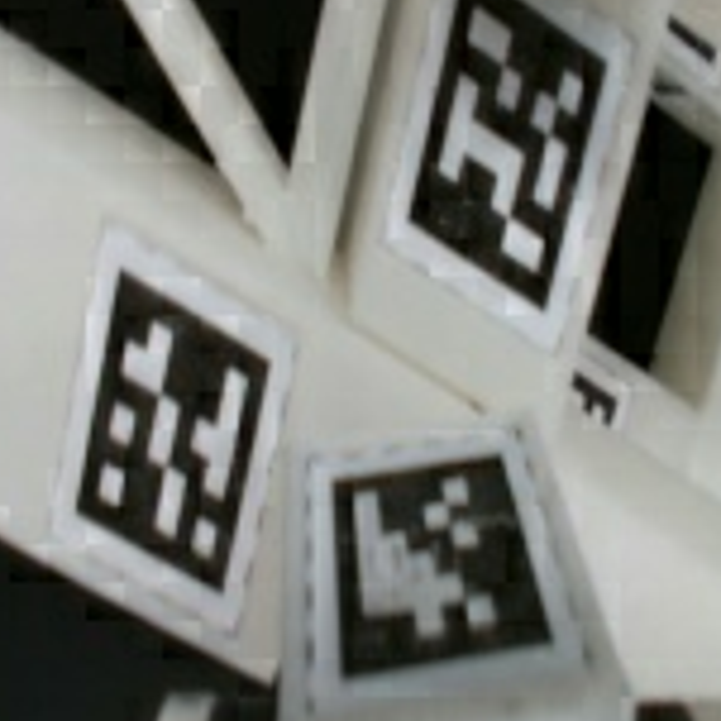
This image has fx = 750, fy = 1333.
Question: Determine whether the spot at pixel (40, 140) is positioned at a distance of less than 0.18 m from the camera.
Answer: Yes.

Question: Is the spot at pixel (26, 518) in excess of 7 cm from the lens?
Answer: Yes.

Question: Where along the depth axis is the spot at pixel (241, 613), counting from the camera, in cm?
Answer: Approximately 11 cm.

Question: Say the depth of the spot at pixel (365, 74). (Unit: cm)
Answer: 10 cm.

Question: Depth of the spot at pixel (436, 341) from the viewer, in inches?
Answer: 4 in from the camera.

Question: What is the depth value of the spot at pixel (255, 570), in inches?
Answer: Around 4 in.

